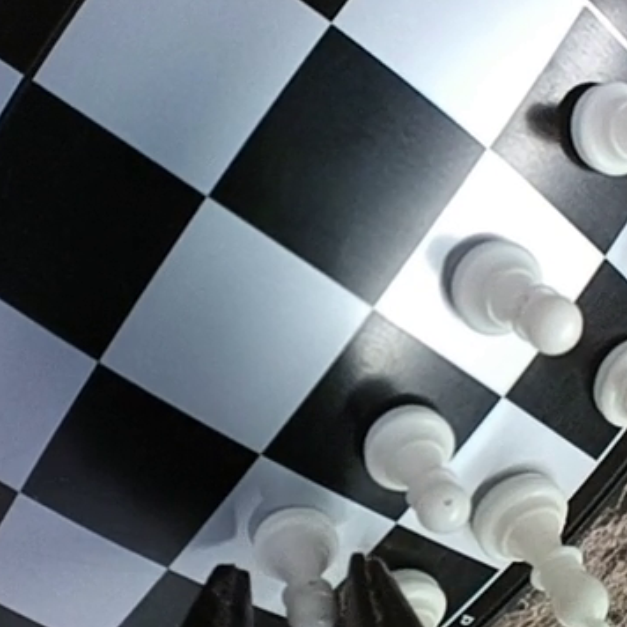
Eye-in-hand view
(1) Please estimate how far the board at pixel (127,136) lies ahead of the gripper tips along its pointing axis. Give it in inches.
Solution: 0.9
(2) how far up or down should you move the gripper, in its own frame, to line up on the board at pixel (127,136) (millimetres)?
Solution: up by 70
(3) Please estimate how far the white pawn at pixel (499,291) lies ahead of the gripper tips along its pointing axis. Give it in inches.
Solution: 0.7
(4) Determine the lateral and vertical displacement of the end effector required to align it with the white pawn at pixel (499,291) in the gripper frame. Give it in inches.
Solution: right by 1.2, then up by 1.9
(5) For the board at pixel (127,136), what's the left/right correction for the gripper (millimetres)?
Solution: left by 26
